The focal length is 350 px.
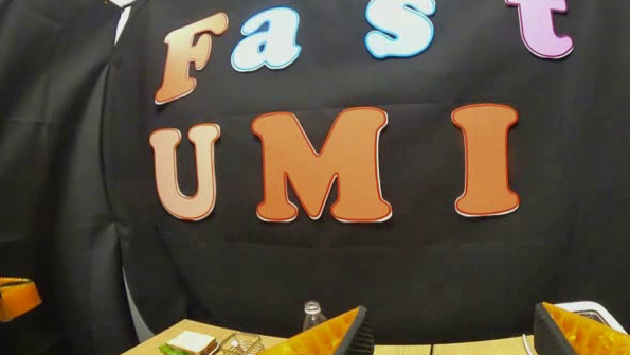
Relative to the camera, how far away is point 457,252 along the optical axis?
78.3 centimetres

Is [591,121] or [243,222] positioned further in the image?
[243,222]

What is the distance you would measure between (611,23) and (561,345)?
3.597 ft

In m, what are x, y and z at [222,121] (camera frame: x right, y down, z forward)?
(-0.282, -0.176, 0.966)

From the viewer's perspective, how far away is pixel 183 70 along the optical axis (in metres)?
1.02

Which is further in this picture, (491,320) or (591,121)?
(491,320)

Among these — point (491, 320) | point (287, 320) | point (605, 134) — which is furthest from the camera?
point (287, 320)

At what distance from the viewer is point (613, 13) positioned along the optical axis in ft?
1.98

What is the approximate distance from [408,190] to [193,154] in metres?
0.65

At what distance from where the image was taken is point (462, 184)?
778mm

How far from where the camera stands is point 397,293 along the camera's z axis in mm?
832

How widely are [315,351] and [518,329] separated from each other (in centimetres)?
91.4

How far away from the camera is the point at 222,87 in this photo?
97.1 centimetres

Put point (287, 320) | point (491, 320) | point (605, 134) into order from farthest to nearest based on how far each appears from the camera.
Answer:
point (287, 320) → point (491, 320) → point (605, 134)

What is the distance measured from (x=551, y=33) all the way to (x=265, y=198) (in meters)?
0.95

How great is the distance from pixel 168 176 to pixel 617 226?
1325mm

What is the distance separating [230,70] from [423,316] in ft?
3.15

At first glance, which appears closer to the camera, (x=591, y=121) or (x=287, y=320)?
(x=591, y=121)

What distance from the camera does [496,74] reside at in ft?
2.44

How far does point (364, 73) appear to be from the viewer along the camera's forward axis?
851mm

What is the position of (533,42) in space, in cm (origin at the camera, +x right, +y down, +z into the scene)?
(56.0, -42.6, 70.7)

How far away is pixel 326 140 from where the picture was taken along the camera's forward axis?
874mm

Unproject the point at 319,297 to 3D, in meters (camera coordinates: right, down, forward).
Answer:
(-0.010, 0.370, 0.892)
